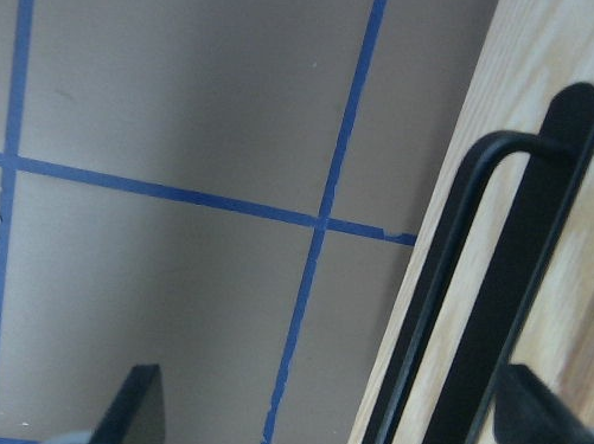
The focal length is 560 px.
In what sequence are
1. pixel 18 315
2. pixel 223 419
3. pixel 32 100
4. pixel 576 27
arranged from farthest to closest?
pixel 223 419 > pixel 18 315 > pixel 32 100 > pixel 576 27

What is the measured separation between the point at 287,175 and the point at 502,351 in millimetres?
244

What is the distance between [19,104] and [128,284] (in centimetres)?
15.4

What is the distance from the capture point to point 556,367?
0.751 feet

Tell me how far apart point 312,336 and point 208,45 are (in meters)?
0.251

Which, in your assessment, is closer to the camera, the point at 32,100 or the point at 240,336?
the point at 32,100

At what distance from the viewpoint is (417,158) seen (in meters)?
0.451

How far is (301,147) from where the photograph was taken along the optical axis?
1.420 feet

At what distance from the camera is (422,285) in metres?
0.231

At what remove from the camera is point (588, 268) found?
224mm

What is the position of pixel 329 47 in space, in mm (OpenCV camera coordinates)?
(24, -129, 417)

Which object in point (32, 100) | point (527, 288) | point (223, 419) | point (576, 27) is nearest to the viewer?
point (527, 288)

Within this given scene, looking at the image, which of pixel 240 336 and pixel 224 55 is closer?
pixel 224 55

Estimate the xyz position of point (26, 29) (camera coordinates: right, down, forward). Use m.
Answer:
(-0.185, -0.132, 0.380)

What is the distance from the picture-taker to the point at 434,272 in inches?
8.72

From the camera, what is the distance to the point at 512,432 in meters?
0.132

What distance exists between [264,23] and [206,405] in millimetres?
318

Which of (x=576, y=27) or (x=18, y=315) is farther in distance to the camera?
(x=18, y=315)

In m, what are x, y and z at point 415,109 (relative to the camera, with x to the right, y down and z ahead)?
(0.093, -0.088, 0.440)

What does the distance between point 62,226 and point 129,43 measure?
0.145 metres

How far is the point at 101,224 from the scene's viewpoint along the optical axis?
1.386ft

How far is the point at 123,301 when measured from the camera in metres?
0.441

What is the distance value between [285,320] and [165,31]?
0.804 ft
